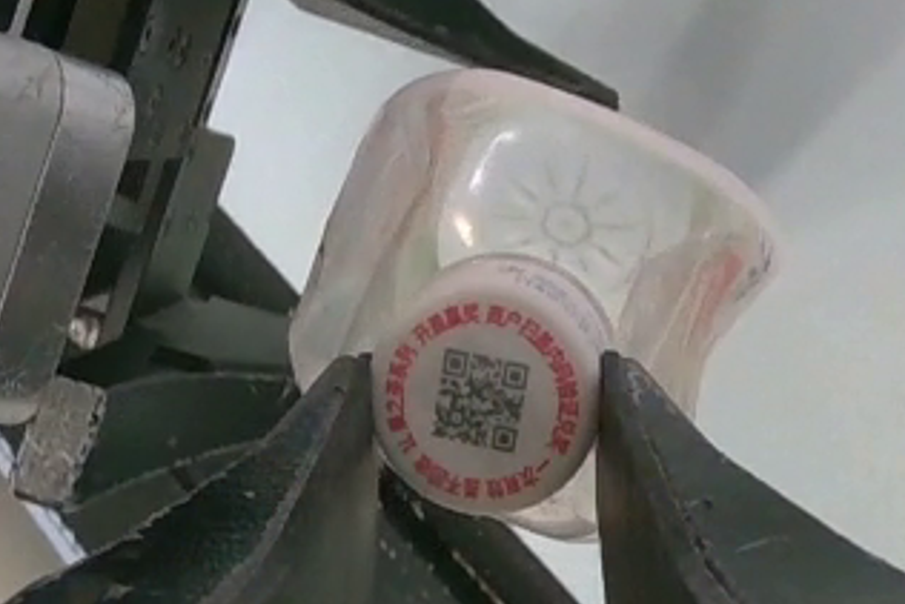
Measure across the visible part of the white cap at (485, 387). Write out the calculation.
Actual span ≈ 3.2 cm
Endpoints: (464, 510), (508, 256)
Apparent span = √((508 - 464)² + (510 - 256)²) = 258 px
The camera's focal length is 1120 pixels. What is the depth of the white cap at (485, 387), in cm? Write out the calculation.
Depth = focal length × actual span / apparent span = 1120 × 3.2 / 258 = 13.9 cm
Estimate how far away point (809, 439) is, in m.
0.386
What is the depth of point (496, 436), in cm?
13.7
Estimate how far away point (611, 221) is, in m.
0.197
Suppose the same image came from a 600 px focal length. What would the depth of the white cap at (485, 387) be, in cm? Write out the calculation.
Depth = focal length × actual span / apparent span = 600 × 3.2 / 258 = 7.4 cm
